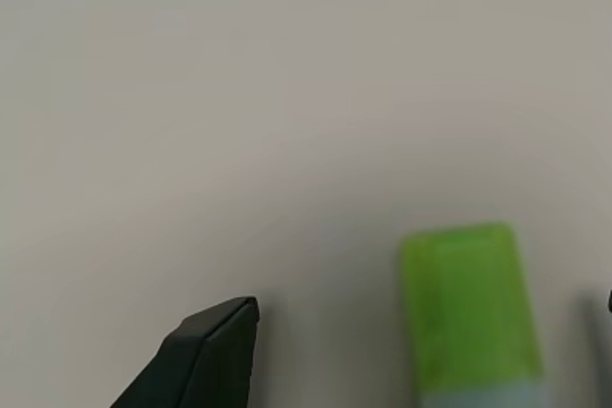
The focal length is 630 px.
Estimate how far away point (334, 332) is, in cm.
13.2
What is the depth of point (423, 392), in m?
0.12
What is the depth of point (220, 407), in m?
0.10
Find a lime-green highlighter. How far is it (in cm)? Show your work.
Pixel: (486, 402)
Edge pixels: (419, 401), (544, 383)
Apparent span = sqrt((544 - 419)^2 + (401 - 383)^2) = 126 px
Physical span: about 2.4 cm
Distance = focal length * physical span / apparent span = 630 * 2.4 / 126 = 12.0 cm
